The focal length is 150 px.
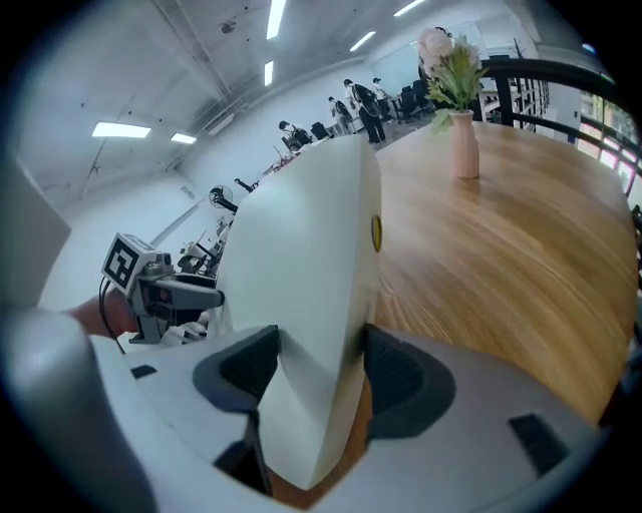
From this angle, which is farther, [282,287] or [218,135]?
[218,135]

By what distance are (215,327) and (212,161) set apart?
610.8cm

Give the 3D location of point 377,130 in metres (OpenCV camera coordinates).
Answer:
(1.296, -2.793, 2.700)

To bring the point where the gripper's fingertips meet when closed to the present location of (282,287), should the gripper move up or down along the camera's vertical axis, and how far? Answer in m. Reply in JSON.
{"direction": "up", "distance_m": 0.029}

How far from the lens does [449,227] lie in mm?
190

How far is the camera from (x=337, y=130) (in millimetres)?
4367

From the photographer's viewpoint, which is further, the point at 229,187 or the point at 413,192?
the point at 229,187

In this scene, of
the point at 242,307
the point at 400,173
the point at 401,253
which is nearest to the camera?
the point at 242,307

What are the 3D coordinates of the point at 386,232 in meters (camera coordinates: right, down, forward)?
(0.120, -0.040, 0.257)

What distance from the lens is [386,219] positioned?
27.8 cm

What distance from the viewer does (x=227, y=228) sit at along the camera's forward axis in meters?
4.178

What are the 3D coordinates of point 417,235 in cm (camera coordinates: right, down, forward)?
(15.6, -3.1, 21.5)

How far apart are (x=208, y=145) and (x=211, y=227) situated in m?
2.819

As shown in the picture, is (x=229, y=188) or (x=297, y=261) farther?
(x=229, y=188)

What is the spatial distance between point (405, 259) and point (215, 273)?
3.835 metres

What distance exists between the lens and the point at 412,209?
0.834 ft

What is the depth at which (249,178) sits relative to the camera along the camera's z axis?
4.660 meters

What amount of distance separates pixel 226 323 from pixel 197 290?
59 millimetres

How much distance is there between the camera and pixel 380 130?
8.765 ft

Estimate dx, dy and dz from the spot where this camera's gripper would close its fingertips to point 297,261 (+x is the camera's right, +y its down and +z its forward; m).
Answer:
(-0.009, -0.049, 0.003)

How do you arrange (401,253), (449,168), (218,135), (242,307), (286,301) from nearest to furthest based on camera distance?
(286,301)
(242,307)
(401,253)
(449,168)
(218,135)

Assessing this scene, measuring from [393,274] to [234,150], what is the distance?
5.959m

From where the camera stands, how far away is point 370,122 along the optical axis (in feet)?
8.390

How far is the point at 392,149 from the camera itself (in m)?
0.468

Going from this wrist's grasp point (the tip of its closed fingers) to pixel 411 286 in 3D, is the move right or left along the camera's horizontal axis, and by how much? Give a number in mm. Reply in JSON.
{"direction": "right", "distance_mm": 126}

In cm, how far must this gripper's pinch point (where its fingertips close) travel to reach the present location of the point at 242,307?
9.4

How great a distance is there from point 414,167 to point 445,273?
1.069 feet
